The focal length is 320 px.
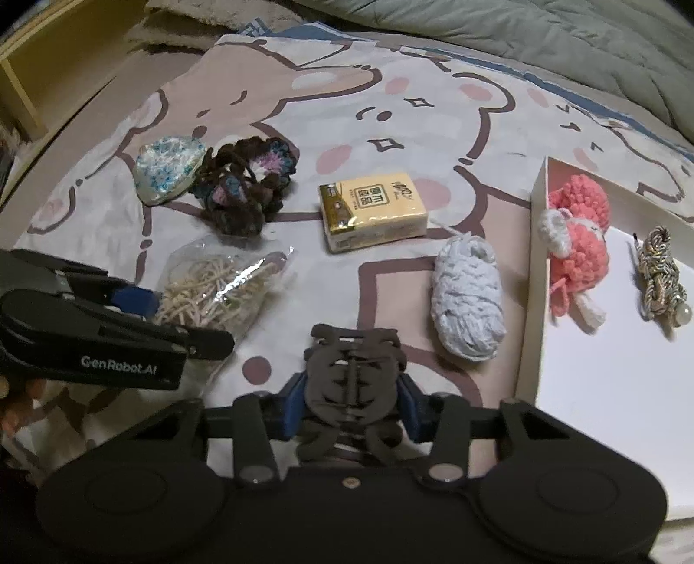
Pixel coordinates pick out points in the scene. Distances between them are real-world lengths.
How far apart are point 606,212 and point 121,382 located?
1.095 ft

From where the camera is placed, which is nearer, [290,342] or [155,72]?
[290,342]

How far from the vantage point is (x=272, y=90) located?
1.226 ft

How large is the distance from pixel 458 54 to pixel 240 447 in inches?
24.37

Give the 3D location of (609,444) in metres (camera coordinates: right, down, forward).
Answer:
(0.184, 0.103, 0.160)

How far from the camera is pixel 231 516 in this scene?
43 mm

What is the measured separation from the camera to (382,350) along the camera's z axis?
0.144 meters

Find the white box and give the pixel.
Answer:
(535, 277)

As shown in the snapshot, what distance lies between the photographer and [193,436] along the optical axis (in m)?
0.066

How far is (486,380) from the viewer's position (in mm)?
194

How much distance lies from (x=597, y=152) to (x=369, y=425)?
17.15 inches

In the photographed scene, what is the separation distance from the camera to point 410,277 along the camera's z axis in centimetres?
22.7

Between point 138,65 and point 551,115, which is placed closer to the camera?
point 551,115

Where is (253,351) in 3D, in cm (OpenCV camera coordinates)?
(-6.8, 3.4, 21.0)

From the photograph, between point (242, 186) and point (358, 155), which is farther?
point (358, 155)

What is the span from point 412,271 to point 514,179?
159 millimetres

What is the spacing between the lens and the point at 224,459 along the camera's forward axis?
0.172 meters

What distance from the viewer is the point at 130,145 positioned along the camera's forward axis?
335 mm

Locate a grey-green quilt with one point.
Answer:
[541, 39]
